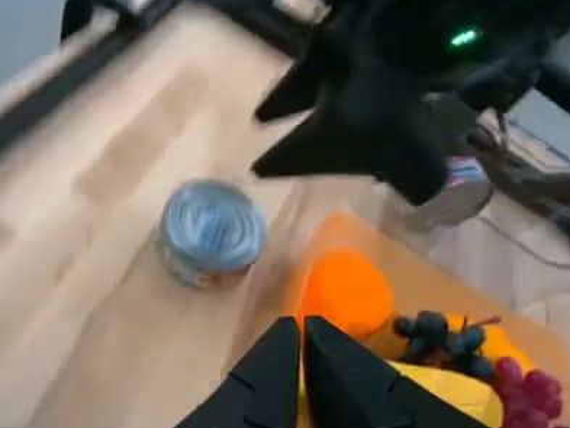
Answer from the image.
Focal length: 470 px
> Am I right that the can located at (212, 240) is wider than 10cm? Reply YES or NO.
NO
